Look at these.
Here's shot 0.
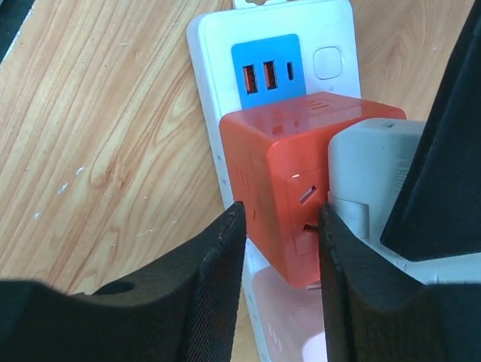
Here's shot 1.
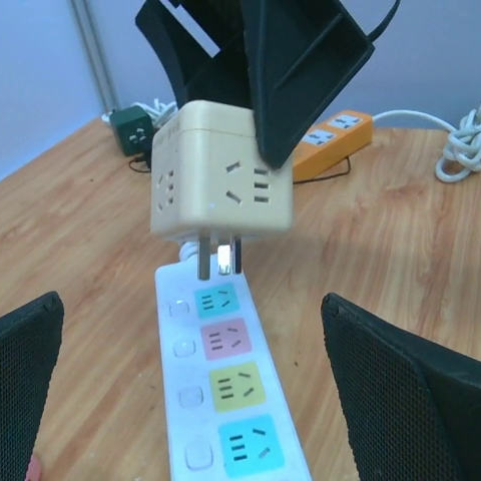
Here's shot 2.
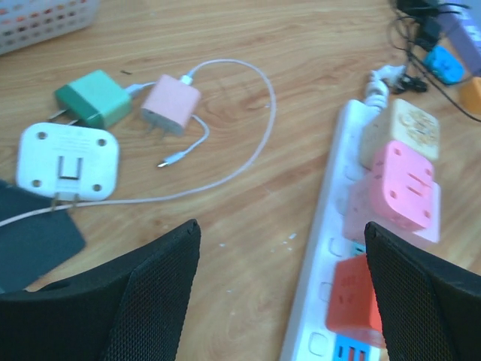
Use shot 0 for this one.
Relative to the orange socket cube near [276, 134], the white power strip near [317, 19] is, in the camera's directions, 1.6 centimetres right, 5.8 centimetres up and 5.6 centimetres forward.
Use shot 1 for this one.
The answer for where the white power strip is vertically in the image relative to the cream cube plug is down.
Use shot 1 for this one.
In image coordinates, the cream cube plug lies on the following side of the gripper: right.
